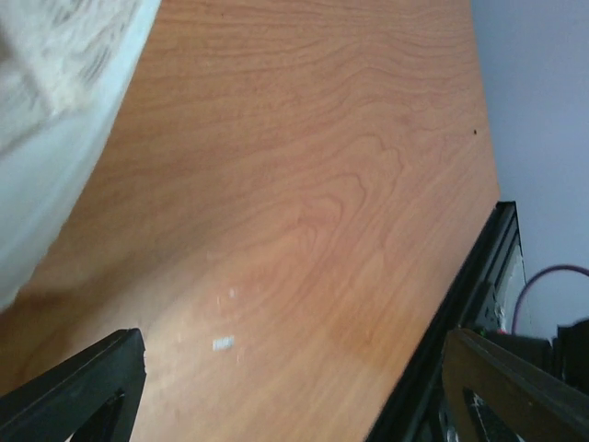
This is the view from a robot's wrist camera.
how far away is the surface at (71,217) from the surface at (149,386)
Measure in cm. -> About 6.0 cm
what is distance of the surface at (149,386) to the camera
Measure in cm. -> About 11.9 cm
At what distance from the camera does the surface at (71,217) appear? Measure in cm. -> About 10.4 cm
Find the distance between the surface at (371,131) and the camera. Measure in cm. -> About 23.8 cm
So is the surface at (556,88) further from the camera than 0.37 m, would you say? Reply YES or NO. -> YES
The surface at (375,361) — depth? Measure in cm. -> About 22.9 cm
